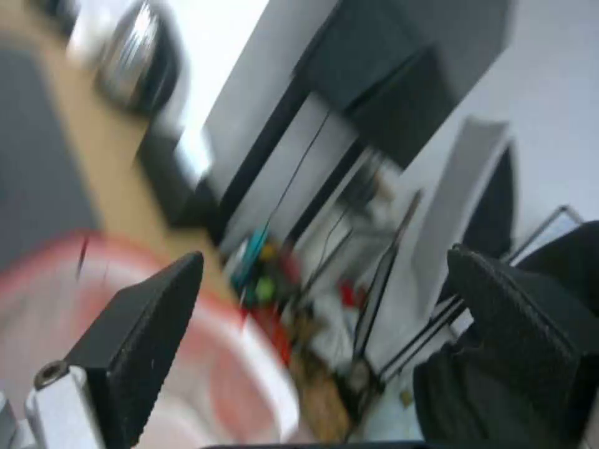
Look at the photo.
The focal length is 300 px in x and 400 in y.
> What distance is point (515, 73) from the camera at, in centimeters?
201.8 cm
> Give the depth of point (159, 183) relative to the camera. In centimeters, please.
70.9 cm
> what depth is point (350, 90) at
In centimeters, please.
74.7 cm
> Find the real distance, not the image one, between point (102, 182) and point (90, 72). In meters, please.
0.322 m
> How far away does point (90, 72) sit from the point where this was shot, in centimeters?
81.2 cm
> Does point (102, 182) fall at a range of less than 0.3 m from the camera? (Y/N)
N
